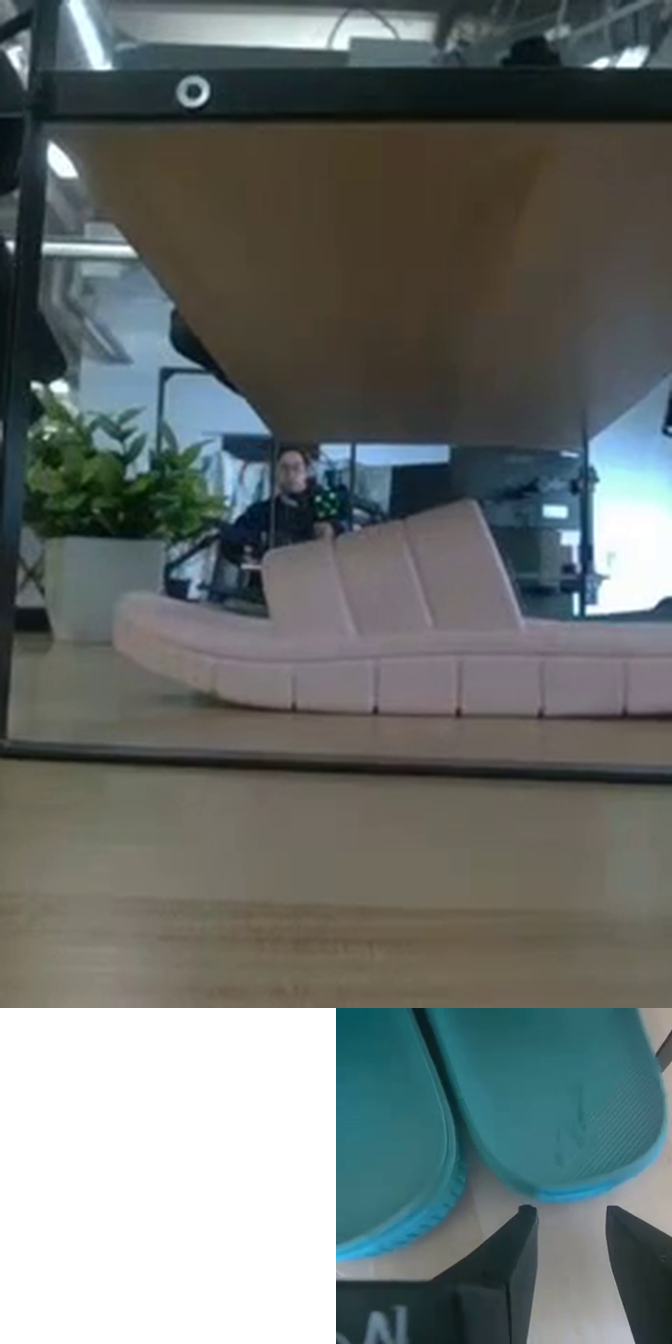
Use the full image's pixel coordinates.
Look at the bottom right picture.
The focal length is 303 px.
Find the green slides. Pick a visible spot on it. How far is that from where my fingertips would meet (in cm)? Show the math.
Where the fingertips would meet: at (570, 1227), depth ≈ 10.9 cm
Green slides: at (549, 1102), depth ≈ 11.7 cm
Forward = object depth - fingertip depth = 11.7 - 10.9 = 0.8 cm
Right of the fingertips ≈ -0.7 cm
Down from the fingertips ≈ -4.7 cm
Total distance = √(forward² + right² + down²) = √(0.8² + (-0.7)² + (-4.7)²) = 4.8 cm
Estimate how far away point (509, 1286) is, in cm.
6.4
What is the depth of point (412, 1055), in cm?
11.7
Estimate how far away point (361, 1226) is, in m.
0.104
